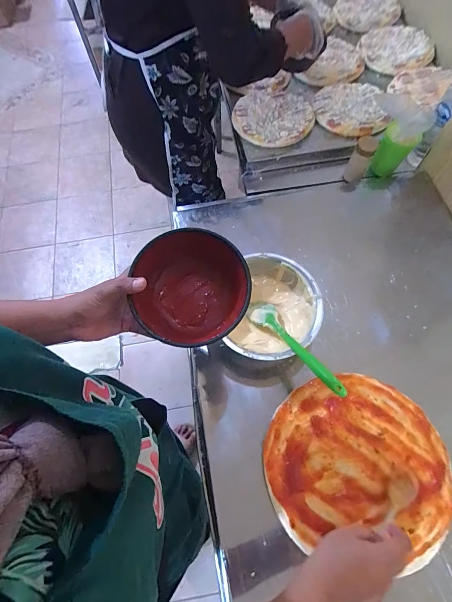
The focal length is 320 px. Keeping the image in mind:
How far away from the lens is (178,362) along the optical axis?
4.597 ft

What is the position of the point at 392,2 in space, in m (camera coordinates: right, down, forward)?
(0.530, -0.950, 1.047)

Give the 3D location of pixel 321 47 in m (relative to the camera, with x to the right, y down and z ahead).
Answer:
(0.213, -0.569, 0.734)

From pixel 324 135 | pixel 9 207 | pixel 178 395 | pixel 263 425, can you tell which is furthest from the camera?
pixel 9 207

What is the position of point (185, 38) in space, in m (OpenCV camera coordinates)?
(-0.084, -0.536, 0.659)

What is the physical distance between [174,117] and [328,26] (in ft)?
2.248

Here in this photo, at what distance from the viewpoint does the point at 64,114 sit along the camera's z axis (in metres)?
2.194

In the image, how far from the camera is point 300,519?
487 mm

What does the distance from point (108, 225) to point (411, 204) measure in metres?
1.405

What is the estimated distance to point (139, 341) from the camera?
144.3cm

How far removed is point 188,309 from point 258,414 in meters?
0.275

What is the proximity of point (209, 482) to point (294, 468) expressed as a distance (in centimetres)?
13.8

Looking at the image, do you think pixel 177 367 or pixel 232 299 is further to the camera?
pixel 177 367

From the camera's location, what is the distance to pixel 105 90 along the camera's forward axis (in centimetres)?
86.0

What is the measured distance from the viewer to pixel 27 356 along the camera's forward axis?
0.256 meters

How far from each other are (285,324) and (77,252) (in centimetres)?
142.3

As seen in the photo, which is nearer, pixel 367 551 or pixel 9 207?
pixel 367 551

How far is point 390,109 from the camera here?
25.42 inches

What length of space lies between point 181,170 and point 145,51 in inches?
10.64

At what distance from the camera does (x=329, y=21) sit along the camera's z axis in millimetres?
1027

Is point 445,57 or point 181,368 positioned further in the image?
point 181,368

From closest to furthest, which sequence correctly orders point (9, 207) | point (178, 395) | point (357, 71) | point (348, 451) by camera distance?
point (348, 451) < point (357, 71) < point (178, 395) < point (9, 207)

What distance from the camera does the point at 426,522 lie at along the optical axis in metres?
0.483
